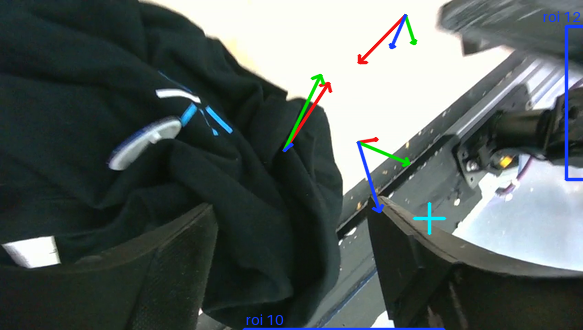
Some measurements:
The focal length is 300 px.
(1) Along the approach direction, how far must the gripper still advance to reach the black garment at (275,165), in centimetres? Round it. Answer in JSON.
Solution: {"value_cm": 5}
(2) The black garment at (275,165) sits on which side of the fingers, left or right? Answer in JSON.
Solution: {"value": "left"}
